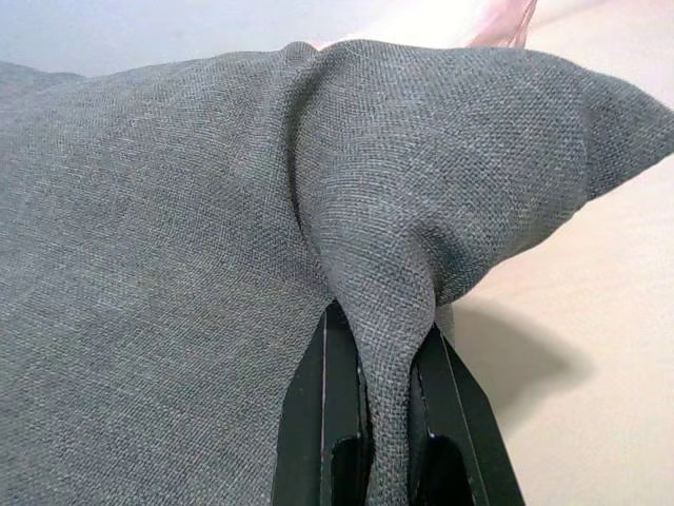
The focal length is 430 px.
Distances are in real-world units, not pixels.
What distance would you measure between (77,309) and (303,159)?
0.07m

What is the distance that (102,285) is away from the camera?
0.378 ft

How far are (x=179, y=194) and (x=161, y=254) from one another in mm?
18

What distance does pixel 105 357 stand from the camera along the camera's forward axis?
10.3 centimetres

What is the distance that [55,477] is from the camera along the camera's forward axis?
3.59 inches

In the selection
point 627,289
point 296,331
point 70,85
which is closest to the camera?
point 296,331

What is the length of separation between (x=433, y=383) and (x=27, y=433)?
0.300 feet

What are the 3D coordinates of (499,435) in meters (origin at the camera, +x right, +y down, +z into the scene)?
(0.024, 0.029, 0.064)

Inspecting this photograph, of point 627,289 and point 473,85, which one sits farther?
point 627,289

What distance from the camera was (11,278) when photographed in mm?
121

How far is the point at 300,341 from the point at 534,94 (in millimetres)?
77

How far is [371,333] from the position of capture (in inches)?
2.95

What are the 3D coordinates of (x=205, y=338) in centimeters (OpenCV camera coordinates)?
(-3.4, 2.4, 10.8)

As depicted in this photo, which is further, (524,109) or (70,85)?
(70,85)

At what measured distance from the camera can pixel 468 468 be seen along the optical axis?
2.39 inches

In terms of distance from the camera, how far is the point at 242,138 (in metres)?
0.12

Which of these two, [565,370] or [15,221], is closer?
[15,221]

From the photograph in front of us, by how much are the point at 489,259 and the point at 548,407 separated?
134 mm

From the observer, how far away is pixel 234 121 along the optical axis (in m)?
0.12

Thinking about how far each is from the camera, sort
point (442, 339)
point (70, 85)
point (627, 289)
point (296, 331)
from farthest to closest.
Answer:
point (627, 289) > point (70, 85) > point (296, 331) > point (442, 339)

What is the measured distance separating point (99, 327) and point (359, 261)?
7.3 cm

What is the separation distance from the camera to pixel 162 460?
9.1 cm

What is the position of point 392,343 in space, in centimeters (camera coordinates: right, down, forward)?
(1.0, 1.7, 7.5)
